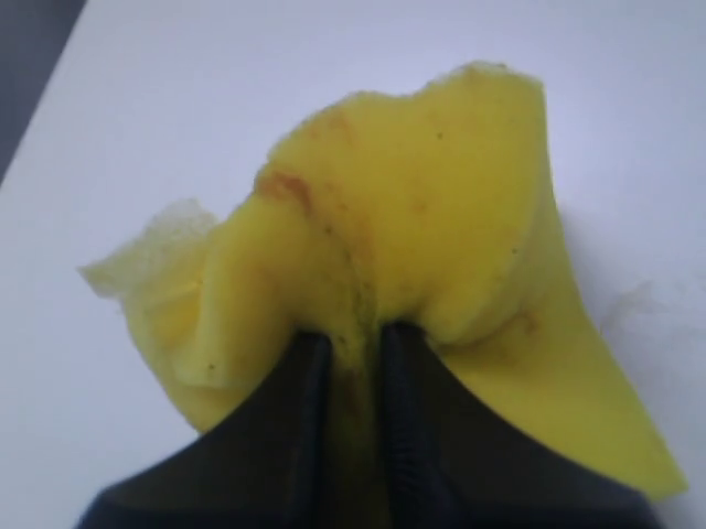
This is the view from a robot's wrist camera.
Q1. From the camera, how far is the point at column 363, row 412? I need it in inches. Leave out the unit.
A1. 4.1

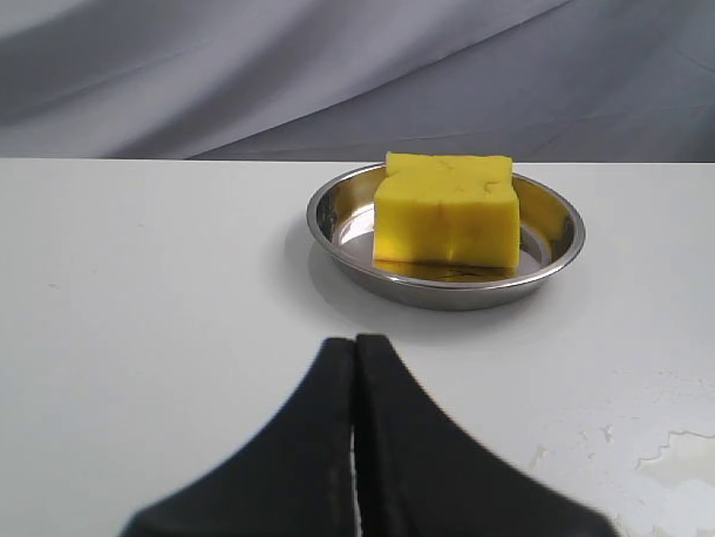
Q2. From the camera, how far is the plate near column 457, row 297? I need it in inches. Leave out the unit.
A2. 16.2

